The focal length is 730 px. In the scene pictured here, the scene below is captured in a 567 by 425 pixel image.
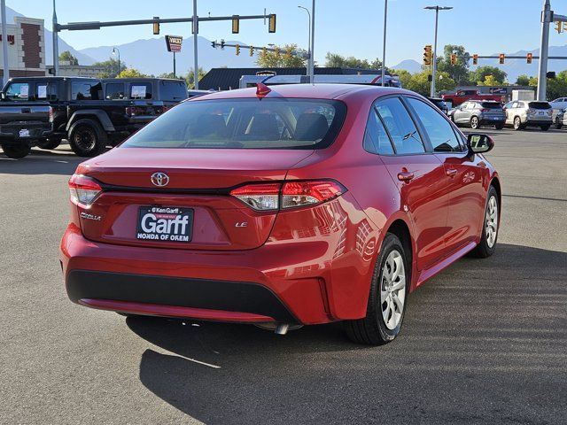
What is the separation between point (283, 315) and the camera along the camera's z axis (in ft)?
12.6

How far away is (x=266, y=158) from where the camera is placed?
156 inches

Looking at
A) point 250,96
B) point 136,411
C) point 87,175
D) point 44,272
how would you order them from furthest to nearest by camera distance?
point 44,272
point 250,96
point 87,175
point 136,411

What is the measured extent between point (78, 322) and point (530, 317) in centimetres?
308

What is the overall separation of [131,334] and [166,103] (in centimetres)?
1493

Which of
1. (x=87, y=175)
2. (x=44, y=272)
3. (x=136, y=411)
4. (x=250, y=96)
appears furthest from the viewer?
(x=44, y=272)

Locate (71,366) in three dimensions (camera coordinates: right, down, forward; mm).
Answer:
(-1199, 869, 4141)

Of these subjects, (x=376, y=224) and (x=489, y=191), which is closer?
(x=376, y=224)

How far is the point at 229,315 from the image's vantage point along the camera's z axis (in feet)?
12.5

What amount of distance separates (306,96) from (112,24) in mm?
32872

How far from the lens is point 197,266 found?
3.79 m

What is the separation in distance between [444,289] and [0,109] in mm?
13862

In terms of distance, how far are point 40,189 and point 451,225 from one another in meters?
8.47

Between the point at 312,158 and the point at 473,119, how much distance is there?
1492 inches

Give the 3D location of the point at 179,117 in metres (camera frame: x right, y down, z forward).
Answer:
(-0.70, -0.64, 4.94)

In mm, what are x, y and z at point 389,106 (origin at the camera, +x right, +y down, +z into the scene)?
(727, -727, 5031)

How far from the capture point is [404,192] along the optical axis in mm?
4621

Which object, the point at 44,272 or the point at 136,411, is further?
the point at 44,272

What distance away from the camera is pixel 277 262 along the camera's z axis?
3.74 meters

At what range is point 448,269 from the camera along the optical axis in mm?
6484

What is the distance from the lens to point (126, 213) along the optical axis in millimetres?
4016

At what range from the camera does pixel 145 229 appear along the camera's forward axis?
13.0ft

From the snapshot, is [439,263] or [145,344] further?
[439,263]
